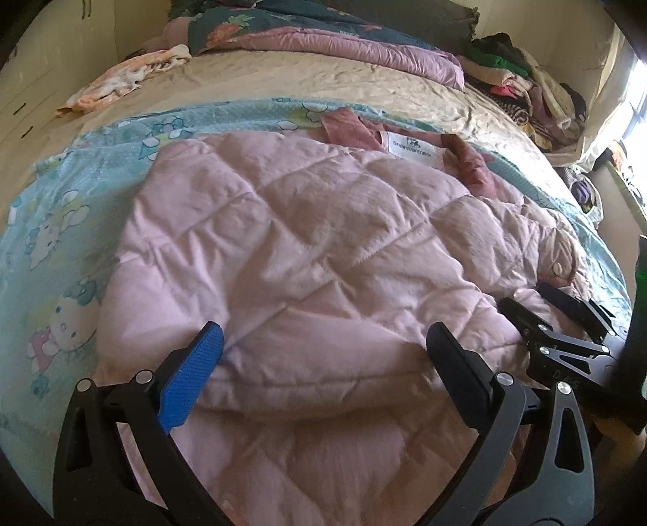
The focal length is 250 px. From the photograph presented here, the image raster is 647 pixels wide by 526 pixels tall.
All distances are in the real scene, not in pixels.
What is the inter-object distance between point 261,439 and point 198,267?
93mm

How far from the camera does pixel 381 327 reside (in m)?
0.102

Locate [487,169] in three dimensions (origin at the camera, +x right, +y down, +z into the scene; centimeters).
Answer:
(22.2, -11.9, 27.1)

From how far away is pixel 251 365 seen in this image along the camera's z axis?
89 millimetres

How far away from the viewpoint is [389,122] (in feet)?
1.045

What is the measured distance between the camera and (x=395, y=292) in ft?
0.367

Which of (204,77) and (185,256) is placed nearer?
(185,256)

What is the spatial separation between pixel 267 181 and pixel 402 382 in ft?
0.419

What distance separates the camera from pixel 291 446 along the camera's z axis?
98 mm

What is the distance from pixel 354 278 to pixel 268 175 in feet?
0.270

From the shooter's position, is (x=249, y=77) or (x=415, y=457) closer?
(x=415, y=457)

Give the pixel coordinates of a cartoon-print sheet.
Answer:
[52,226]

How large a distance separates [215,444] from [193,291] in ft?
0.262

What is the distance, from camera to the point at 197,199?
131mm

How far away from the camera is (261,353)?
0.092 m

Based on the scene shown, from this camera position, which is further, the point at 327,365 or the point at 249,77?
the point at 249,77

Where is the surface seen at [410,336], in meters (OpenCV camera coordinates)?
(0.039, 0.035, 0.104)

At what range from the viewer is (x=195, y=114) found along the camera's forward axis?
0.279 meters
